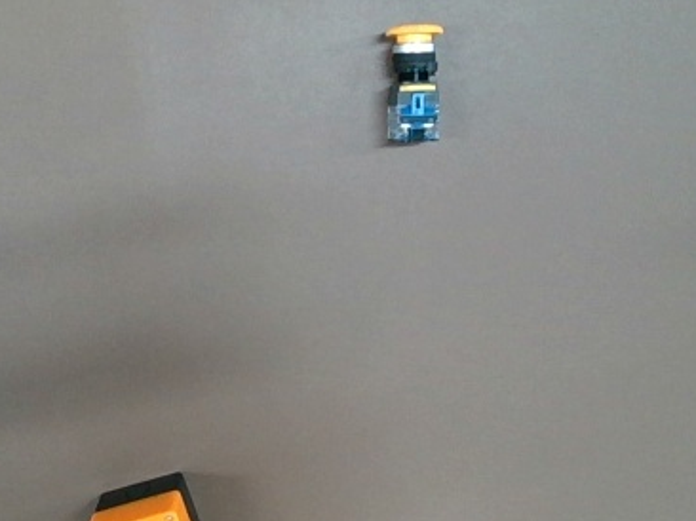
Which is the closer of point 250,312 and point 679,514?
point 250,312

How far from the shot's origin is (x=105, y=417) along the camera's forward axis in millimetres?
565

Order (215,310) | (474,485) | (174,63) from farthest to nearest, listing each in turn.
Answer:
(474,485)
(215,310)
(174,63)

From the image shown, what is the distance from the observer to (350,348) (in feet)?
1.90

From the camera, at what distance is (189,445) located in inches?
22.77

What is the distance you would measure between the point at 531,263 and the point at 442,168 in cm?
10.3

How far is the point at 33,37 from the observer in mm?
508

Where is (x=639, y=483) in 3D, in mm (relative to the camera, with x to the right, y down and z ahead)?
(243, 188, 633)

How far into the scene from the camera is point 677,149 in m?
0.58

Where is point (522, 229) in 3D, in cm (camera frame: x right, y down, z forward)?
(13.0, -2.3, 57.9)

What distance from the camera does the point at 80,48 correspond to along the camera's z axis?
514 mm

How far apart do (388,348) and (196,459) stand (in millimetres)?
179

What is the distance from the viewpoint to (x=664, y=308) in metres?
0.60

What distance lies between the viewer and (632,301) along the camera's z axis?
60.1 centimetres

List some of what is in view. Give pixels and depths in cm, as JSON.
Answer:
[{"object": "button", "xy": [413, 88], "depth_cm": 51.8}]

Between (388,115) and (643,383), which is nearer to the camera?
(388,115)

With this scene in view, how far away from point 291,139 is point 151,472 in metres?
0.29

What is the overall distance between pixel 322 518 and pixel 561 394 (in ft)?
0.72
